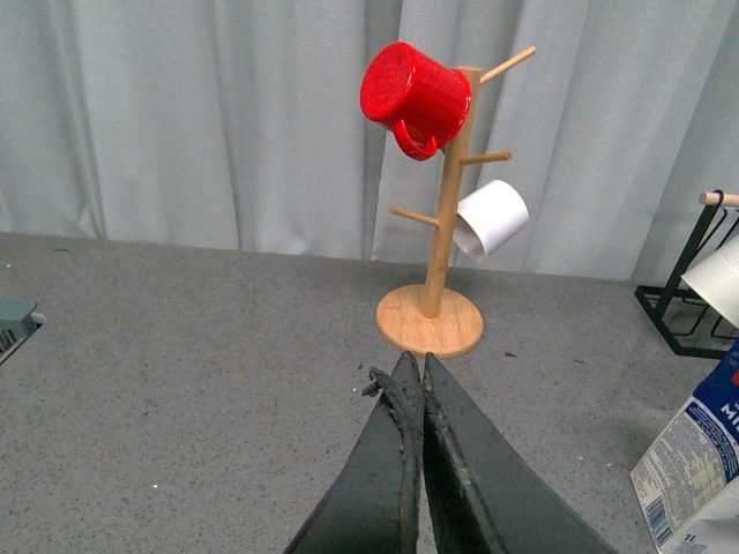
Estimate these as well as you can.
Width of the red mug please. (Unit: cm) Number only. 9.4
Find the depth of the red mug. (Unit: cm) Number only. 36.1
Along the viewing direction, how far away is the milk? (Unit: cm) Number only. 33.9
